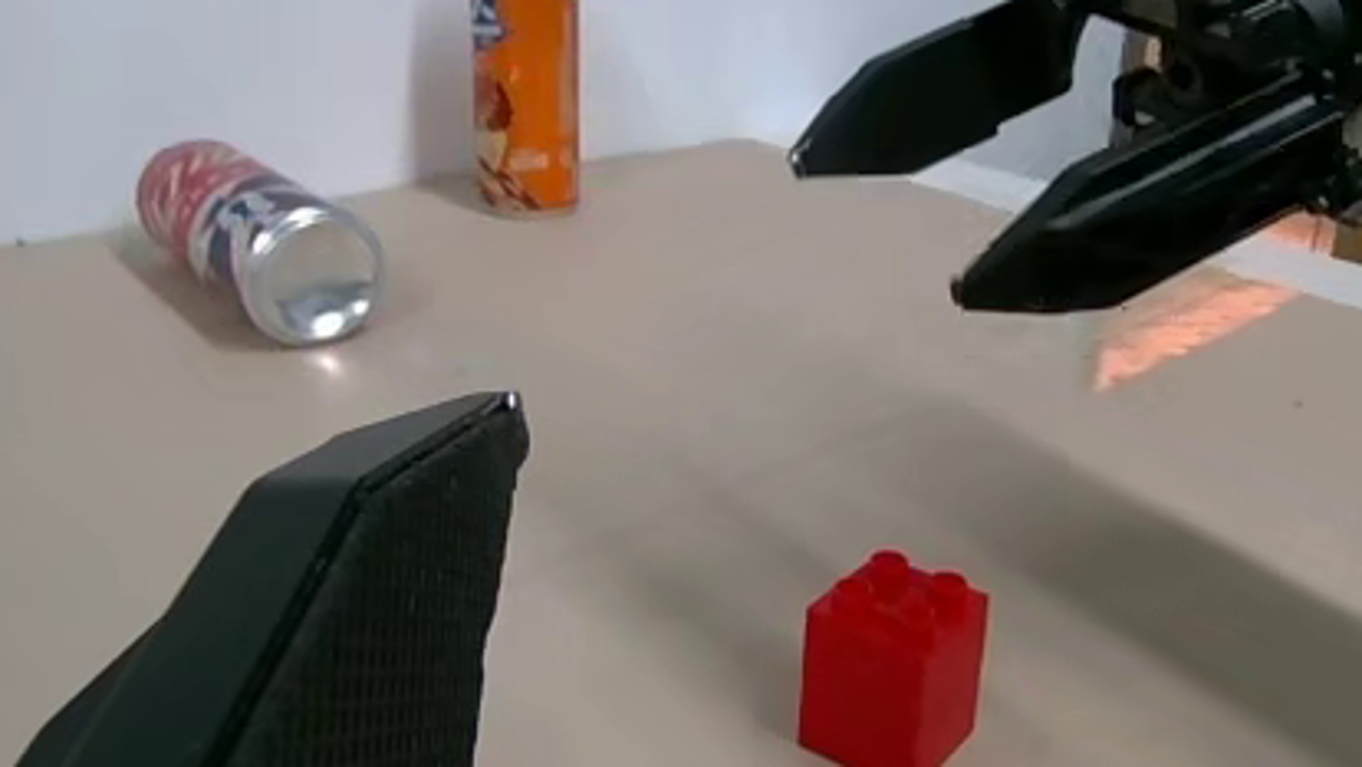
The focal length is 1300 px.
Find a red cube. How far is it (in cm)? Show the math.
Pixel: (893, 669)
Endpoints: (805, 664), (978, 683)
Size in pixels = √((978 - 805)² + (683 - 664)²) = 174 px
Actual size ≈ 4.2 cm
Depth = focal length × actual size / size in pixels = 1300 × 4.2 / 174 = 31.4 cm
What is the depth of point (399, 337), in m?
0.550
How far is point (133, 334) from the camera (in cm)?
53.5
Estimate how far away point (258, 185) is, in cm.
52.1
